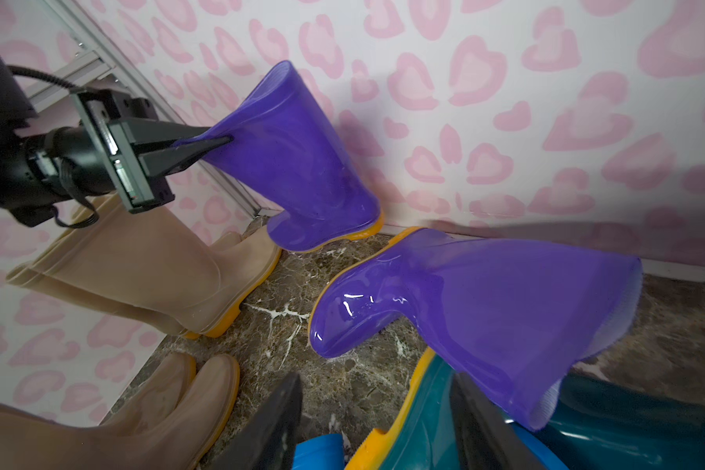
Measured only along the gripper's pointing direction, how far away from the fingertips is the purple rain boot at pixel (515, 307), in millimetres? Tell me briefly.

Looks like 110 mm.

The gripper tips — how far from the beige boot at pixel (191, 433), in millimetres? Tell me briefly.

420 mm in a straight line.

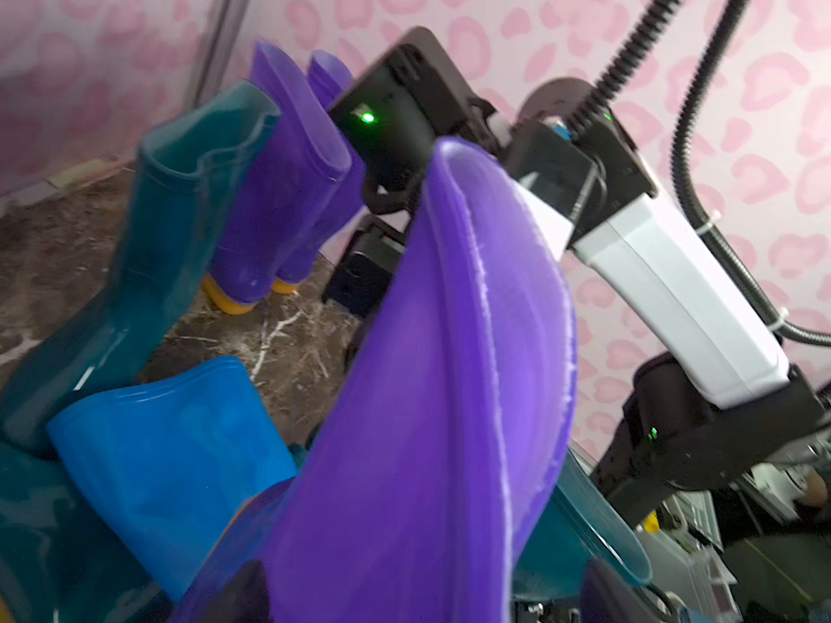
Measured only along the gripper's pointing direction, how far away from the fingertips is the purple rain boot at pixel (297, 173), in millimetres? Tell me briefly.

Looks like 401 mm.

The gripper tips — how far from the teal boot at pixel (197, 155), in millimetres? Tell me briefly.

344 mm in a straight line.

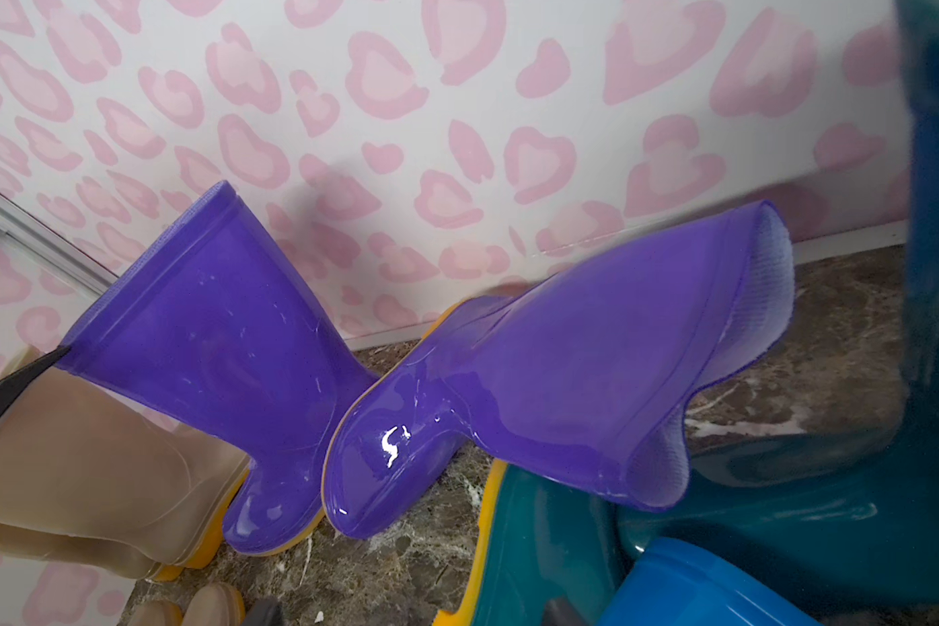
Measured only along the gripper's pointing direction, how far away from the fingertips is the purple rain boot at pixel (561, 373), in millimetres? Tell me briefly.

Looks like 158 mm.

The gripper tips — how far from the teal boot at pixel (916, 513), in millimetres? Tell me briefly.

207 mm in a straight line.

